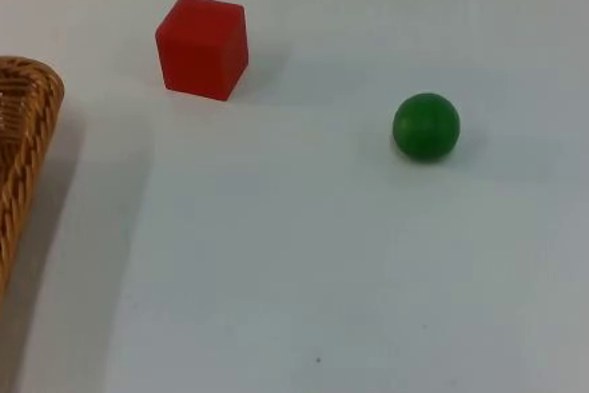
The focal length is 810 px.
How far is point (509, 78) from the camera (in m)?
0.59
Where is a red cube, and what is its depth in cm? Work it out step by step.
Position in the image: (202, 43)
Edges: (193, 92), (211, 0)
Apparent size = sqrt((211 - 193)^2 + (92 - 0)^2) = 94 px
Physical size: about 6.5 cm
Depth = focal length * physical size / apparent size = 810 * 6.5 / 94 = 56.0 cm
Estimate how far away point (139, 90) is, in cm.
59.2
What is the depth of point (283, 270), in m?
0.48
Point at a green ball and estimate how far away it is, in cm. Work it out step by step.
Position in the image: (425, 130)
Edges: (426, 92), (426, 161)
Apparent size = 161 - 92 = 69 px
Physical size: about 4.3 cm
Depth = focal length * physical size / apparent size = 810 * 4.3 / 69 = 50.5 cm
